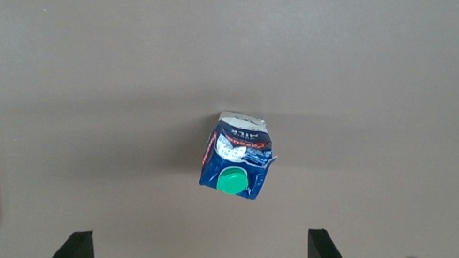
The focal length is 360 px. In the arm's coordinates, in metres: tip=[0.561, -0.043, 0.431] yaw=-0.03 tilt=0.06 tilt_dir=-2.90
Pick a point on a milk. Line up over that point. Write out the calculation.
Milk: pixel (236, 159)
Going straight down, the gripper lands at: (230, 105)
Gap right in the image ≈ 0.012 m
Gap up in the image ≈ -0.033 m
Image right, in the arm's axes = (cos(yaw), sin(yaw)) = (cos(-0.03), sin(-0.03)) = (1.000, -0.030)
Image up, in the arm's axes = (-sin(yaw), cos(yaw)) = (0.030, 1.000)
Move = gap right · image right + gap up · image up = 0.012 · (1.000, -0.030) + (-0.033) · (0.030, 1.000) = (0.011, -0.033) m
New position = tip + move = (0.561, -0.043) + (0.011, -0.033) = (0.572, -0.076) m
Distance to move = √(0.011² + (-0.033)²) = 0.035 m
Lined up to begin with (within 0.02 m)? 0.035 ≥ 0.02, so no
